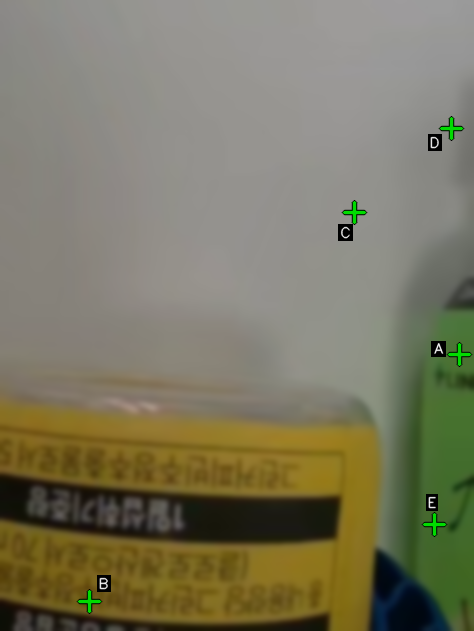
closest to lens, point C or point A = point A
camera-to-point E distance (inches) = 6.4
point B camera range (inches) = 3.3
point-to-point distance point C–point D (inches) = 1.3
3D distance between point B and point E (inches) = 3.7
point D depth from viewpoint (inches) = 7.6
